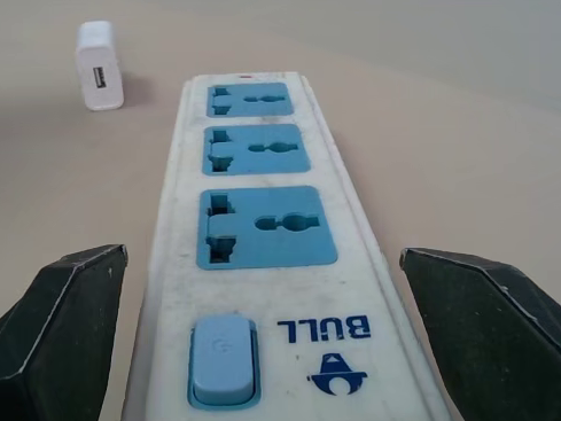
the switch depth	0.079 m
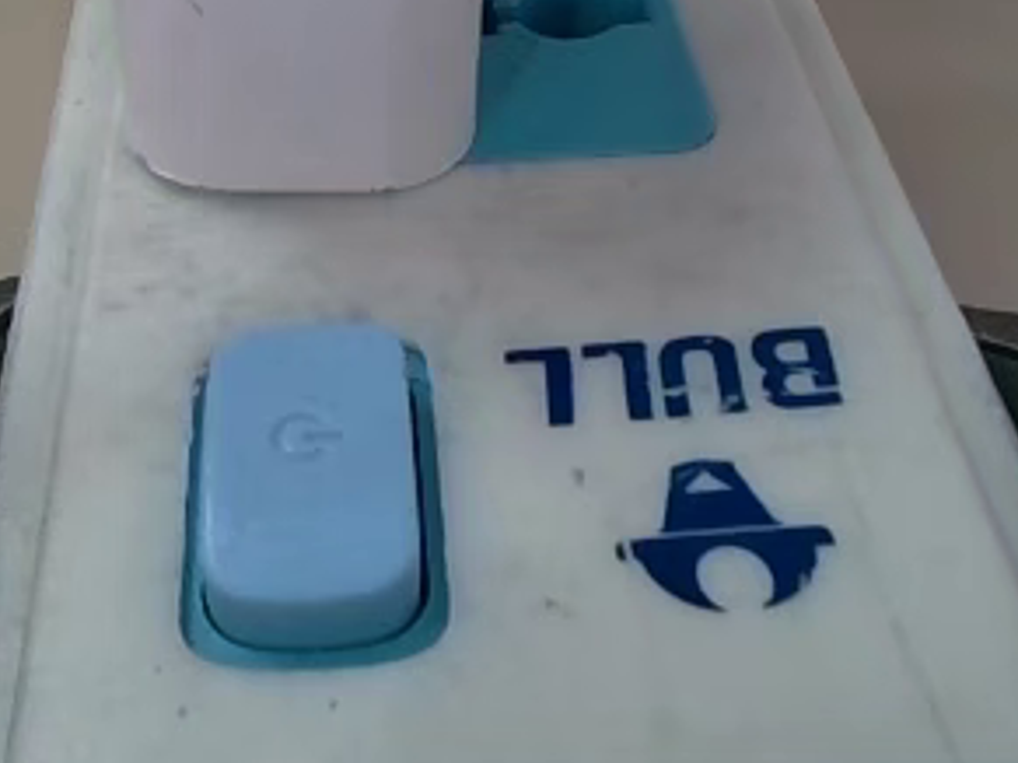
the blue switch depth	0.069 m
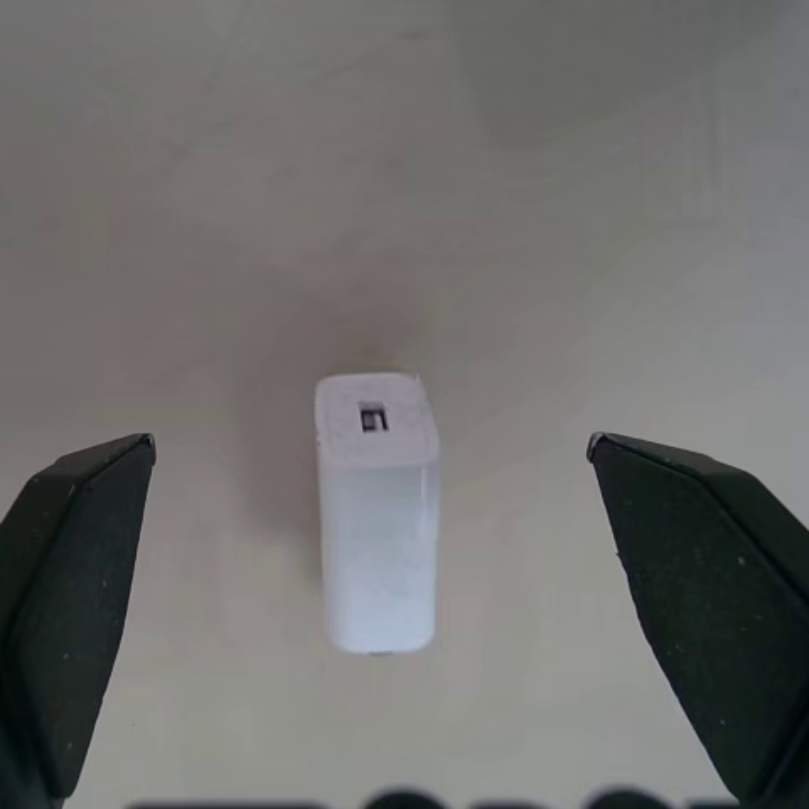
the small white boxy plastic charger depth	0.118 m
